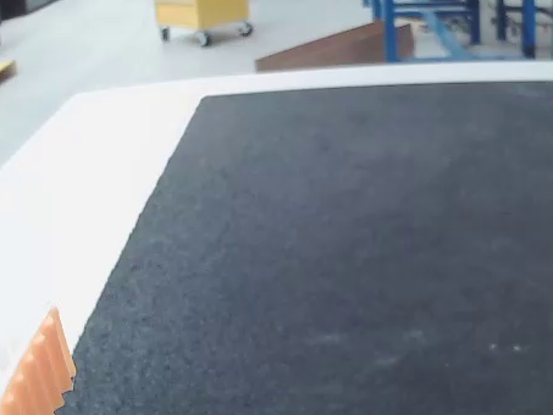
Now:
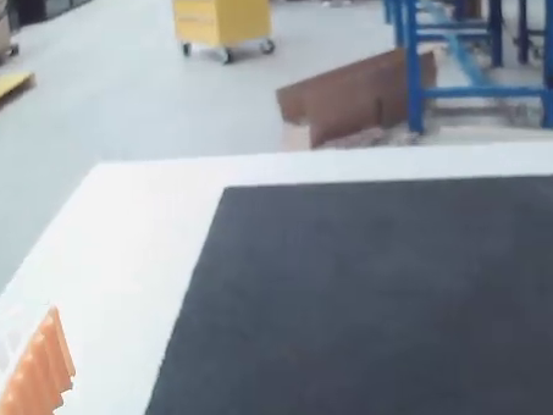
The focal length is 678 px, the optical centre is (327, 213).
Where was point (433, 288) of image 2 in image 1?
[416, 161]
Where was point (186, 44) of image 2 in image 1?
[165, 29]
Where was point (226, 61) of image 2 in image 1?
[205, 44]
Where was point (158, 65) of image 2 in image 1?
[137, 49]
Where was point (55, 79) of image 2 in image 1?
[36, 67]
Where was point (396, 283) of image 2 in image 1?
[377, 159]
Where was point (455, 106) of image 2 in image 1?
hidden
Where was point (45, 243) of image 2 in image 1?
[24, 154]
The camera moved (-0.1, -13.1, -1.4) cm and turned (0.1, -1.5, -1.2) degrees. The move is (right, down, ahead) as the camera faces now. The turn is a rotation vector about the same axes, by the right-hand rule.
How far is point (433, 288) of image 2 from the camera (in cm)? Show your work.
In image 1: (416, 161)
Lens distortion: small
Without the rotation = (416, 161) rotated by (-0.1, 1.5, 1.2) degrees = (435, 164)
Parallax in y = 164 - 288 = -124 px
Pixels from centre = 164 - 213 = -49 px
Depth = (focal length · move down - pixels from centre · move ahead) / parallax = (678 · (-13.1) - (-49) · (-1.4)) / (-124) = (-8881.8 - 68.6) / (-124) = -8950.4 / (-124) = 72.2 cm
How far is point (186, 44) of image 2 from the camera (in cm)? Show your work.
In image 1: (165, 29)
Lens distortion: too large to triangulate
Depth by eye ≈ 482.8 cm
